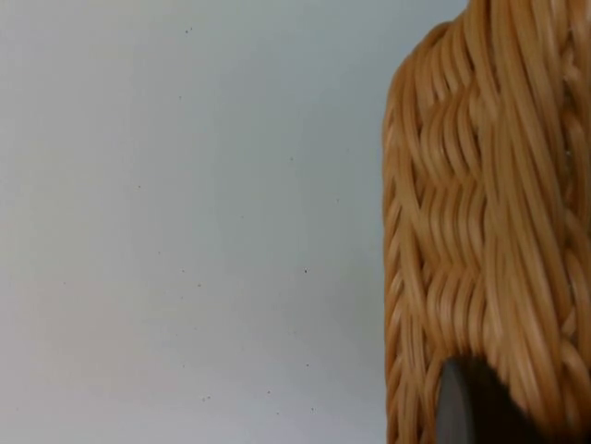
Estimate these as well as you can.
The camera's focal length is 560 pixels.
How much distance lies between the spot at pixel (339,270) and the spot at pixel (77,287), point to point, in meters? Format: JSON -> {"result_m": 0.142}
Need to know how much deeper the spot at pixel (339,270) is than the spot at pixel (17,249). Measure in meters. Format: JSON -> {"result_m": 0.085}
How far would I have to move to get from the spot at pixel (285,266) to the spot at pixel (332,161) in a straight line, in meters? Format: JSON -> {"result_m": 0.070}
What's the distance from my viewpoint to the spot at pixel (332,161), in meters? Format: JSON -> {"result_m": 0.330}
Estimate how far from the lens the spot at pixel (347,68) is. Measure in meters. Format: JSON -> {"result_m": 0.343}
